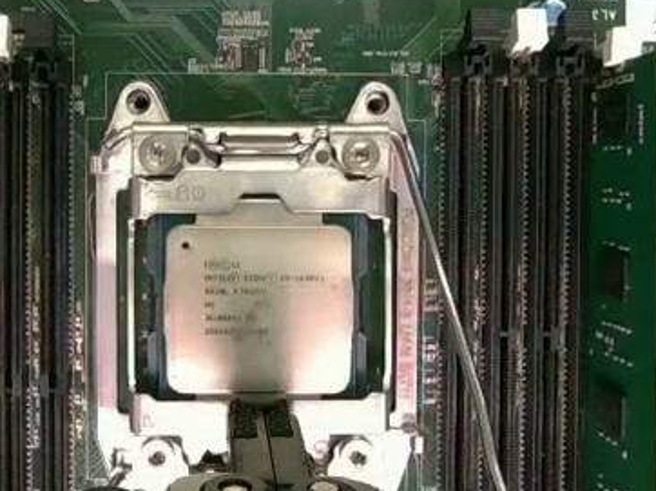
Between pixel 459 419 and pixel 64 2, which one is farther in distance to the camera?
pixel 459 419

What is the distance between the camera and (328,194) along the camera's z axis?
6.54 inches

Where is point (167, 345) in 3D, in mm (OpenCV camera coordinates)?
(-37, 23, 163)

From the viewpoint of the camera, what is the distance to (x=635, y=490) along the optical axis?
0.163m

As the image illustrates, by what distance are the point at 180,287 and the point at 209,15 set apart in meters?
0.064

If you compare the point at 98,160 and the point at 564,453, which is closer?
the point at 98,160

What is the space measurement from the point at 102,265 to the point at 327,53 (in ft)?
0.241

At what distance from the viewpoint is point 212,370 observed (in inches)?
6.50

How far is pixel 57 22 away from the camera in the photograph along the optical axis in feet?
0.524

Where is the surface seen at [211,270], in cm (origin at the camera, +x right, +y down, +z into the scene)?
(-2.7, 0.6, 16.2)

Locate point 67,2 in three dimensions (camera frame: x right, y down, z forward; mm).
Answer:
(-61, -57, 160)

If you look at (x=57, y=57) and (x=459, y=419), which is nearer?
(x=57, y=57)

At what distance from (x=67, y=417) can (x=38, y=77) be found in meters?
0.080

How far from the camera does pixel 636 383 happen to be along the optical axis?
0.161m

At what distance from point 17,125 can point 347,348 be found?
92 mm

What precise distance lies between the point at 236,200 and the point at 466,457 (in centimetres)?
8.4

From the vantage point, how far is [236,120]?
0.552 feet

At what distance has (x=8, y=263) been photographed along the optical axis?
0.161 metres

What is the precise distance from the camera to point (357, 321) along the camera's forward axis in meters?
0.171

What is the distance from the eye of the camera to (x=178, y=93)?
0.166 meters

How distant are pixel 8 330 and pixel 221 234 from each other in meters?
0.056
